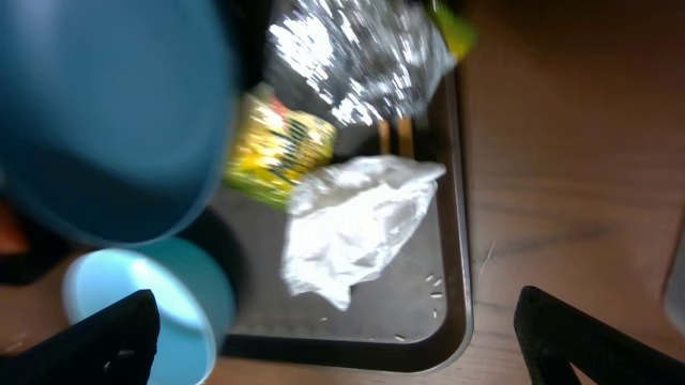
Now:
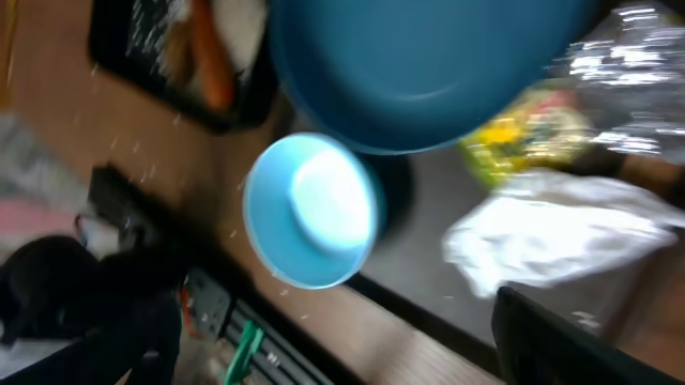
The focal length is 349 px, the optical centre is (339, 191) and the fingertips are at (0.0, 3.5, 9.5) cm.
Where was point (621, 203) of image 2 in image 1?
[388, 175]
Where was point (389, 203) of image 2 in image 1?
[223, 265]
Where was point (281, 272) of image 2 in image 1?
out of view
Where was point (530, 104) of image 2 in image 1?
[264, 117]
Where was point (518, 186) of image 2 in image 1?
[301, 201]
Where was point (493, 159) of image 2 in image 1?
[270, 183]
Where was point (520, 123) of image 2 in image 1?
[268, 139]
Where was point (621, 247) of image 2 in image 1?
[413, 213]
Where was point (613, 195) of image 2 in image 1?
[379, 170]
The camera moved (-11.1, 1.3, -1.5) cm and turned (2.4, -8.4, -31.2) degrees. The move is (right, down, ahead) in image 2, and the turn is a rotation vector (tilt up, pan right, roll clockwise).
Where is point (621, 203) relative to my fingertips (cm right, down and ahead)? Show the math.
Same point in image 1: (388, 175)
Lens distortion: small
With the camera's turn undone = (388, 175) rotated by (-2.4, 8.4, 31.2) degrees = (436, 231)
Disparity in x = 436 - 621 = -185 px
Pixels from centre = 436 - 339 = 97 px
Depth = (focal length · move right - pixels from centre · move ahead) / disparity = (349 · (-11.1) - 97 · (-1.5)) / (-185) = (-3873.9 - (-145.5)) / (-185) = -3728.4 / (-185) = 20.2 cm
Right of the camera ≈ 16.6 cm
Down from the camera ≈ 0.7 cm
Offset = (right, down, depth) - fingertips = (16.6, 0.7, 20.2) - (0.0, 3.5, 9.5) = (16.6, -2.8, 10.7) cm
Is that point where the fingertips would close? no
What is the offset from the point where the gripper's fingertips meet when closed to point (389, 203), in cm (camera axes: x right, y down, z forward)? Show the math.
Same point in image 1: (223, 265)
Lens distortion: small
With the camera's turn undone = (223, 265) rotated by (-2.4, 8.4, 31.2) degrees = (251, 221)
Disparity in x = 251 - 389 = -138 px
Pixels from centre = 251 - 339 = -88 px
Depth = (focal length · move right - pixels from centre · move ahead) / disparity = (349 · (-11.1) - (-88) · (-1.5)) / (-138) = (-3873.9 - 132) / (-138) = -4005.9 / (-138) = 29.0 cm
Right of the camera = (x - centre x) · depth / focal length = (389 - 339) · 29.0 / 349 = 4.2 cm
Down from the camera = (y - centre y) · depth / focal length = (203 - 191) · 29.0 / 349 = 1.0 cm
Offset = (right, down, depth) - fingertips = (4.2, 1.0, 29.0) - (0.0, 3.5, 9.5) = (4.2, -2.5, 19.5) cm
Is that point where the fingertips would close? no
